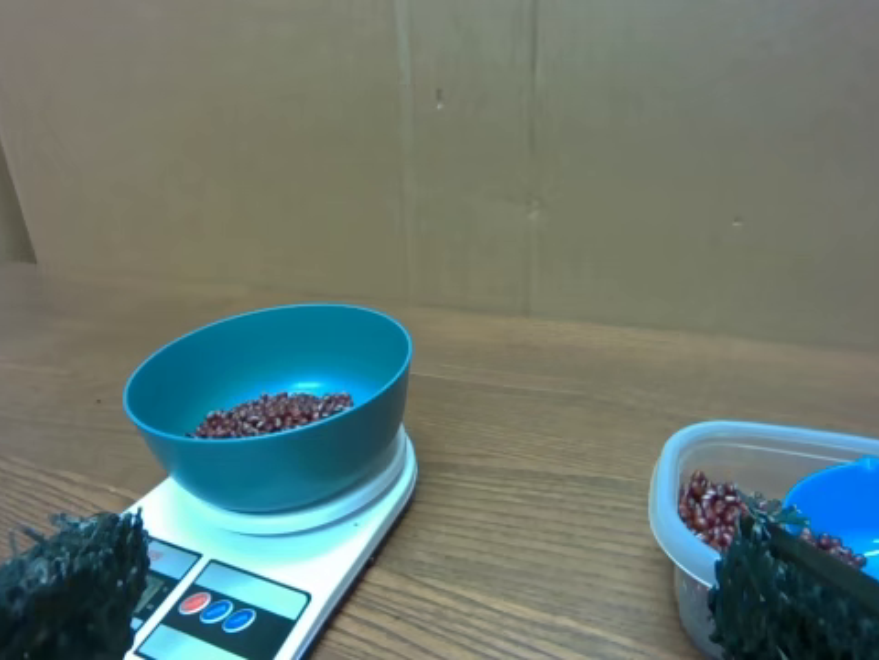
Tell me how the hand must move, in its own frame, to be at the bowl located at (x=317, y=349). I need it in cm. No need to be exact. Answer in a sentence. The hand-frame displacement from the fingertips to the bowl located at (x=317, y=349) is 9 cm left, 12 cm down and 32 cm forward.
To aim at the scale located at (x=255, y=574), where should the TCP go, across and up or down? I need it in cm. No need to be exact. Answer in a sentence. To line the gripper up with the scale, it should move 10 cm left and 18 cm down.
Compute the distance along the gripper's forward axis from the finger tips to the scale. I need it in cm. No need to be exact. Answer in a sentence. The forward offset of the scale from the gripper's fingertips along the gripper's pointing direction is 16 cm.
